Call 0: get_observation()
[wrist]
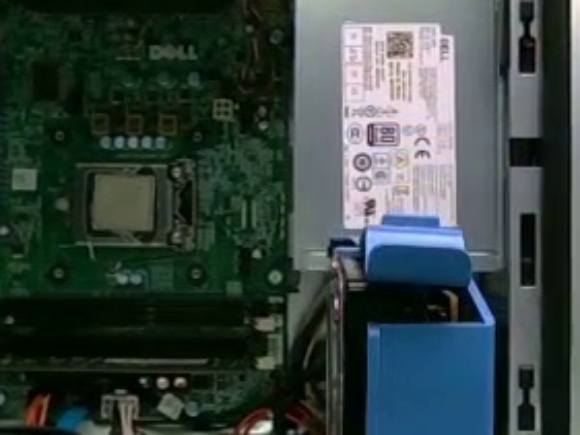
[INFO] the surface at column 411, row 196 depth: 31 cm
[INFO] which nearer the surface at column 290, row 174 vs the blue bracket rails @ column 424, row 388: the blue bracket rails @ column 424, row 388
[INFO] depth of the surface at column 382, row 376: 12 cm
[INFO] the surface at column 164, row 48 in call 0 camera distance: 45 cm
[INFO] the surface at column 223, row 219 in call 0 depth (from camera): 45 cm
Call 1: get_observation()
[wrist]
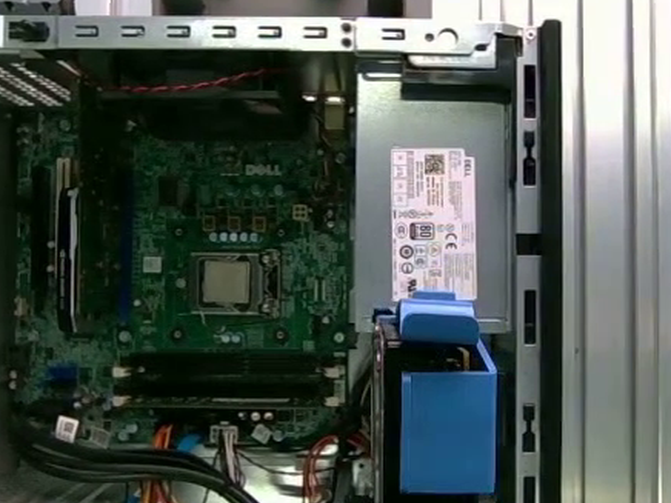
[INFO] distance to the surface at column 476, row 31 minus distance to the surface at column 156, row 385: -15 cm
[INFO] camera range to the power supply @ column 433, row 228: 31 cm
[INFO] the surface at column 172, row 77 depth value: 32 cm
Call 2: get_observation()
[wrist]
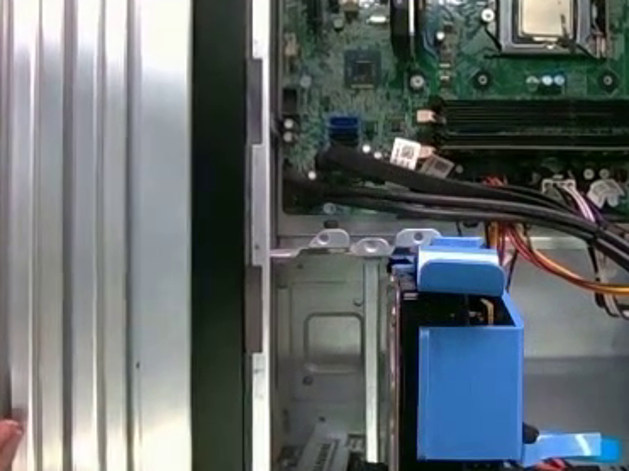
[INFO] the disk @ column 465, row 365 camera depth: 12 cm
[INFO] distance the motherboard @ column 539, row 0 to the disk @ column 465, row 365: 32 cm
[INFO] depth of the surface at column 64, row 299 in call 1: 38 cm
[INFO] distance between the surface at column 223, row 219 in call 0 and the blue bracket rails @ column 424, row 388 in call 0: 33 cm
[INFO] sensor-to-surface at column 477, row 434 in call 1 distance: 12 cm
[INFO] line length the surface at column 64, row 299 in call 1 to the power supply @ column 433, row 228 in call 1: 23 cm
